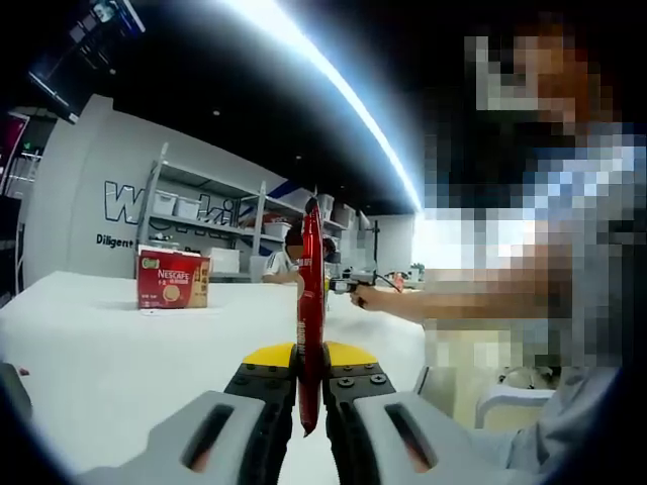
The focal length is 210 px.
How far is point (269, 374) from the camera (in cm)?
7.4
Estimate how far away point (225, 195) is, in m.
2.94
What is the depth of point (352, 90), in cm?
163.5
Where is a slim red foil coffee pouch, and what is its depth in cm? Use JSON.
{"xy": [310, 303], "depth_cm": 9.8}
